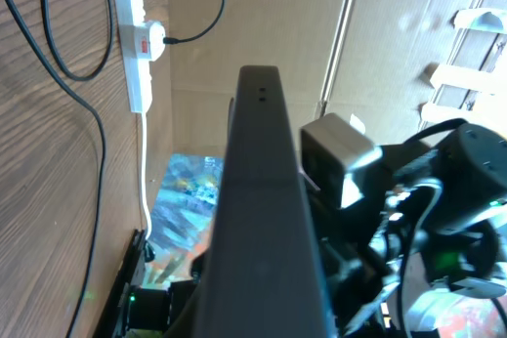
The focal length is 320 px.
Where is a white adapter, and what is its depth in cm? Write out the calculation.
Pixel: (142, 34)
Edge pixels: (122, 50), (163, 45)
Span in the image = sqrt((163 - 122)**2 + (50 - 45)**2) = 41 px
Physical span ~ 6.1 cm
Depth = focal length * physical span / span in the image = 320 * 6.1 / 41 = 47.6 cm
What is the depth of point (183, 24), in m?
0.81
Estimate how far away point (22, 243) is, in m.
0.28
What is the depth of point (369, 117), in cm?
93.0
